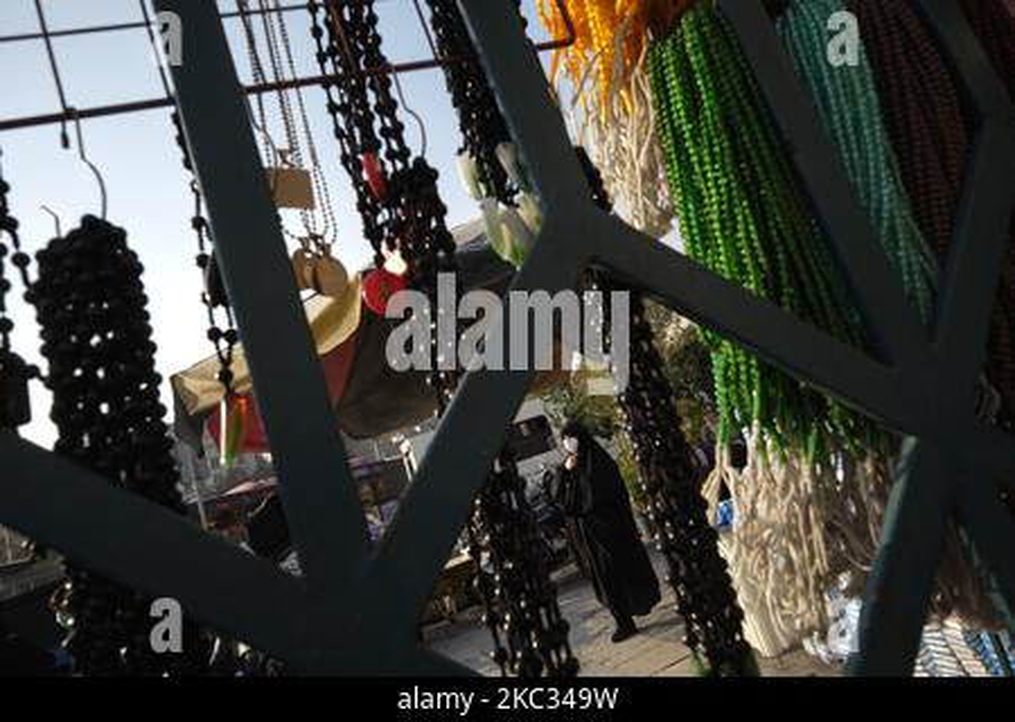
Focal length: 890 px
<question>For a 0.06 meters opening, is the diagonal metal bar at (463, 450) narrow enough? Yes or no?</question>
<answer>Yes.</answer>
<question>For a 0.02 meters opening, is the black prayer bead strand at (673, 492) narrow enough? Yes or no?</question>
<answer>No.</answer>
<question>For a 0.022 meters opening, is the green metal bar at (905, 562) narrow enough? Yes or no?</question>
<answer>No.</answer>
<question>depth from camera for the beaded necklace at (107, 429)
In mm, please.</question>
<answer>Approximately 519 millimeters.</answer>
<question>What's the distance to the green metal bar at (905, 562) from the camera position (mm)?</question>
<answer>It's about 591 millimeters away.</answer>
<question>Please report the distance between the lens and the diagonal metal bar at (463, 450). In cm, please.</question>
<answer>That's 50.5 centimeters.</answer>
